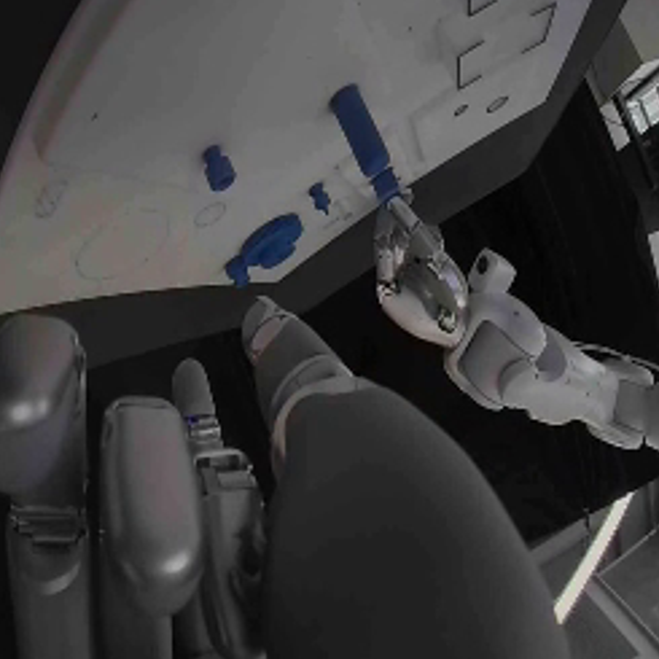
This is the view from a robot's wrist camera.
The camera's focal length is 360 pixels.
Query: Say whether the board at (165, 108) is located less than 10 inches from the camera that shot this.
Result: Yes.
Query: Estimate the camera's range to the surface at (574, 593). (Unit: inches) Digits only.
Result: 49
Query: camera to the surface at (259, 181) distance pls
(Unit: inches) Digits only.
Result: 8
